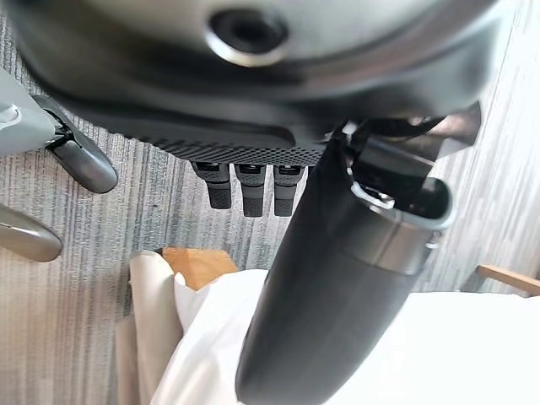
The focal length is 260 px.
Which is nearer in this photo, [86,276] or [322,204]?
[322,204]

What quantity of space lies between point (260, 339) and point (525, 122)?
1320mm

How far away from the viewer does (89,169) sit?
1.553 feet

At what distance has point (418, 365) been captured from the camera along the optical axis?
0.217m

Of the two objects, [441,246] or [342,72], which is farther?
[441,246]

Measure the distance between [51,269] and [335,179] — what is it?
0.704 m

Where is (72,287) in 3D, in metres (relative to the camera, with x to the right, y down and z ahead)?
(-0.459, 0.165, 0.562)

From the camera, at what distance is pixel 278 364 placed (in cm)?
7.4

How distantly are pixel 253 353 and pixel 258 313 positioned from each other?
0.013 metres

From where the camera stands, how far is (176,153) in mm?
86

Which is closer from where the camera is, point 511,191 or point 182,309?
point 182,309

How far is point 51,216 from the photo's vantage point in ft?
1.695

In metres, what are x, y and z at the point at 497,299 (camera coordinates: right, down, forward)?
(0.330, 0.134, 0.390)

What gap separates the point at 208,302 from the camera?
0.255m

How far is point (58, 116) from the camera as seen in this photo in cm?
45.4

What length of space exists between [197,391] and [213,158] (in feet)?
0.574

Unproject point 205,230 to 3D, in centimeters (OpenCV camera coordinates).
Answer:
(-19.0, 4.6, 63.5)

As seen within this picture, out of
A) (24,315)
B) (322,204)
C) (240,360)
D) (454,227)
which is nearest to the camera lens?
(322,204)

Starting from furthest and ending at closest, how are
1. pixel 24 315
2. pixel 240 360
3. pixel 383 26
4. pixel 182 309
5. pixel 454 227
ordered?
pixel 454 227 > pixel 24 315 > pixel 182 309 > pixel 240 360 > pixel 383 26

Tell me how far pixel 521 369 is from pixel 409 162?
0.346 metres

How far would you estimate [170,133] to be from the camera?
6.5cm

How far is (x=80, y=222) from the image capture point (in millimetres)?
537
